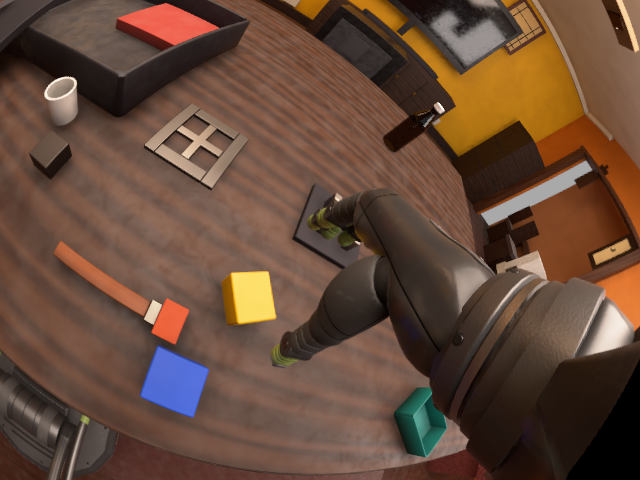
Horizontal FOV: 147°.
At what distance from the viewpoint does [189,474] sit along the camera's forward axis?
56.9 centimetres

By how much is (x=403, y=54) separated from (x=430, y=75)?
4.152 feet

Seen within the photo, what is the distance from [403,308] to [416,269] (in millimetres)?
14

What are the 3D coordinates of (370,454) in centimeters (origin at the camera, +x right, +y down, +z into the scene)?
(9.1, 38.7, 32.6)

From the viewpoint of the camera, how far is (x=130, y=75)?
0.739 ft

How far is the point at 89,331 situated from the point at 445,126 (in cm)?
458.5

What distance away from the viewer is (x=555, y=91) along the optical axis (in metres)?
2.178

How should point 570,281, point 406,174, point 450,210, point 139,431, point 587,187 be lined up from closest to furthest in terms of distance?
point 570,281 < point 139,431 < point 406,174 < point 450,210 < point 587,187

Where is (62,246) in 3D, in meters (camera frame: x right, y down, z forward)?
(-0.301, 0.008, 0.179)

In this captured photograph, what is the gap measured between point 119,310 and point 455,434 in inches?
32.05

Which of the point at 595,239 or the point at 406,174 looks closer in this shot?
the point at 406,174

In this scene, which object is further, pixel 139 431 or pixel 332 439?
pixel 332 439

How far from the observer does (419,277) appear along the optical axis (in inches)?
3.09

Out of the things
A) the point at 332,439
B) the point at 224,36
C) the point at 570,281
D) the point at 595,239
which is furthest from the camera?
the point at 595,239

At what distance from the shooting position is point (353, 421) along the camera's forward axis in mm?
338

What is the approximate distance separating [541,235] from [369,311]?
471.4cm

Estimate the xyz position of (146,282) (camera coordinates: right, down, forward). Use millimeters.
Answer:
(-210, 52, 249)

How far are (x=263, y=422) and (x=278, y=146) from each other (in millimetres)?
467

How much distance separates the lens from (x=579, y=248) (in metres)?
2.304

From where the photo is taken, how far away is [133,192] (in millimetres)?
269

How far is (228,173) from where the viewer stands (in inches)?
14.65

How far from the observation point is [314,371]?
0.338 meters

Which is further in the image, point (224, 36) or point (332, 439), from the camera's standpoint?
point (224, 36)
